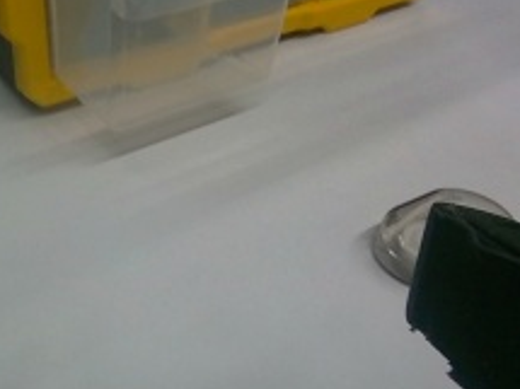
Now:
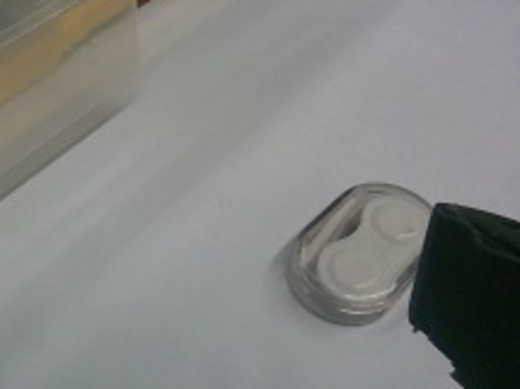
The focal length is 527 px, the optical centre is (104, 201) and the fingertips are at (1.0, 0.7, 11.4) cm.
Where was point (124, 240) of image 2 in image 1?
[235, 196]
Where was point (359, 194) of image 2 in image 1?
[444, 195]
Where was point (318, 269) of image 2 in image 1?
[400, 242]
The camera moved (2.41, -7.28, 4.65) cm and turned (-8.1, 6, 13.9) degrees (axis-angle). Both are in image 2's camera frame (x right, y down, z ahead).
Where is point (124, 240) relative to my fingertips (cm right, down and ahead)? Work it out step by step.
In image 1: (235, 196)
Lens distortion: small
Without the rotation = (235, 196) rotated by (8.1, -6, -13.9) degrees = (166, 98)
Parallax in y = 98 - 240 = -142 px
Pixels from centre = 98 - 201 = -103 px
Depth = (focal length * move down - pixels from centre * move ahead) / parallax = (527 * (-7.28) - (-103) * 4.65) / (-142) = (-3836.56 - (-478.95)) / (-142) = -3357.61 / (-142) = 23.6 cm
Right of the camera = (x - centre x) * depth / focal length = (124 - 104) * 23.6 / 527 = 0.9 cm
Down from the camera = (y - centre y) * depth / focal length = (240 - 201) * 23.6 / 527 = 1.7 cm
From the fingertips = (right, down, depth) - fingertips = (0.9, 1.7, 23.6) - (1.0, 0.7, 11.4) = (-0.1, 1.0, 12.2) cm
Would the fingertips close on that exact spot? no
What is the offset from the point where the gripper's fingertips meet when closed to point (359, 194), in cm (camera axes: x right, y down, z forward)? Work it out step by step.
In image 1: (444, 195)
Lens distortion: small
Without the rotation = (444, 195) rotated by (8.1, -6, -13.9) degrees = (358, 51)
Parallax in y = 51 - 194 = -143 px
Pixels from centre = 51 - 201 = -150 px
Depth = (focal length * move down - pixels from centre * move ahead) / parallax = (527 * (-7.28) - (-150) * 4.65) / (-143) = (-3836.56 - (-697.5)) / (-143) = -3139.06 / (-143) = 22.0 cm
Right of the camera = (x - centre x) * depth / focal length = (359 - 104) * 22.0 / 527 = 10.6 cm
Down from the camera = (y - centre y) * depth / focal length = (194 - 201) * 22.0 / 527 = -0.3 cm
From the fingertips = (right, down, depth) - fingertips = (10.6, -0.3, 22.0) - (1.0, 0.7, 11.4) = (9.6, -1.0, 10.6) cm
Would the fingertips close on that exact spot? no
